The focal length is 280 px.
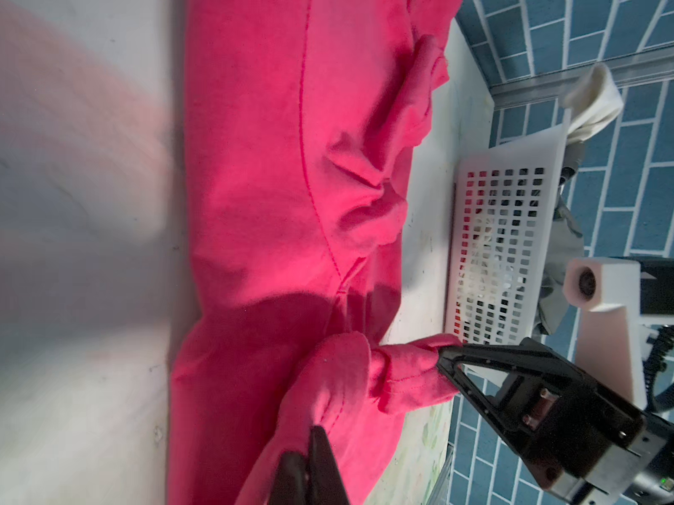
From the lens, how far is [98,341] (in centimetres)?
8.3

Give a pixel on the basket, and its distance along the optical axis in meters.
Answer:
(496,244), 0.389 meters

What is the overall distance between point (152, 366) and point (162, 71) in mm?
98

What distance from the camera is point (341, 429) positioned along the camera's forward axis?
119 mm

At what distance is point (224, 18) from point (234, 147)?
0.036 metres

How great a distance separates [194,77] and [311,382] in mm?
112

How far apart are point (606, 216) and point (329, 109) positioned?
2.122 ft

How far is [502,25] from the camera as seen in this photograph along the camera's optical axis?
422 millimetres

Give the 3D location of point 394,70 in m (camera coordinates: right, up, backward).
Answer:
(0.034, 0.103, -0.188)

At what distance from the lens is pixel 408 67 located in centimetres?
19.7

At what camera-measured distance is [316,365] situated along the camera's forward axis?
4.79 inches

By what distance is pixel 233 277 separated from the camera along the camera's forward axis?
10.2 cm

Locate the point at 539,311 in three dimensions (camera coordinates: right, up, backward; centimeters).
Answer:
(29.5, -8.4, -45.0)

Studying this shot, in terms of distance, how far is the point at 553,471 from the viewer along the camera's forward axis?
0.174 meters

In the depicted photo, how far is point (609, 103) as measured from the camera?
0.337 m

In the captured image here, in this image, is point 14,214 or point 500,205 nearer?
point 14,214

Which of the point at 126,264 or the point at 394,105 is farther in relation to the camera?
the point at 394,105

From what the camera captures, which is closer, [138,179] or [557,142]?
[138,179]
